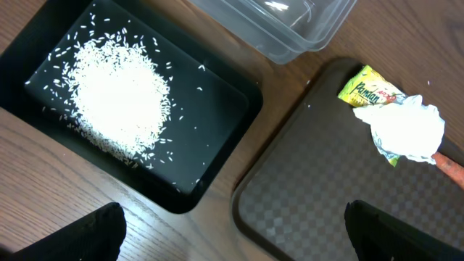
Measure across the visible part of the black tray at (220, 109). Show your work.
Actual size: about 28.4 cm
Edge pixels: (27, 25), (226, 158)
Apparent size = sqrt((226 - 27)^2 + (158 - 25)^2) = 239 px
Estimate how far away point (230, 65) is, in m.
0.33
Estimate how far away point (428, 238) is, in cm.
6.3
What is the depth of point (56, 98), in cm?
29.5
